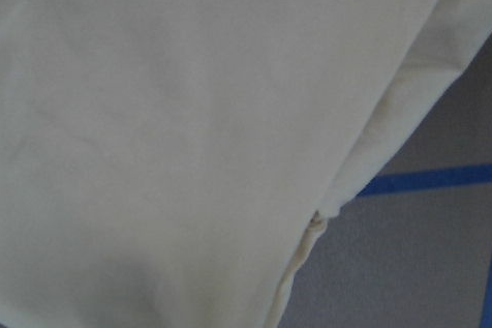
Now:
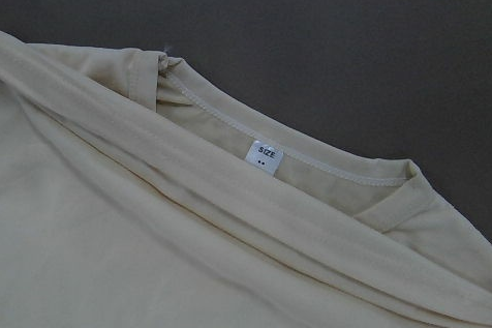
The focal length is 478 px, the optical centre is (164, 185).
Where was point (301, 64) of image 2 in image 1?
out of view
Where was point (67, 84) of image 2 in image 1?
out of view
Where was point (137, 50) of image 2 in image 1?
out of view
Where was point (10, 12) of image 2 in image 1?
out of view
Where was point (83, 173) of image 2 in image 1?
out of view
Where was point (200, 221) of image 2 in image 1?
out of view
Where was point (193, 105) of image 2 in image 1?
out of view
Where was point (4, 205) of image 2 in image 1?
out of view
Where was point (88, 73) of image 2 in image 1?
out of view
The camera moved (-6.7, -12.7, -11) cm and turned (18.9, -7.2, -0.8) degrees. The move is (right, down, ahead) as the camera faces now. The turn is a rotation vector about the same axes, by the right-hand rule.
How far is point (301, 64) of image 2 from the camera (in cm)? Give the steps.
Same point in image 1: out of view, so can't triangulate
Depth ≈ 29.0 cm
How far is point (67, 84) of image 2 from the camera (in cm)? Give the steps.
Same point in image 1: out of view, so can't triangulate
Depth ≈ 30.5 cm
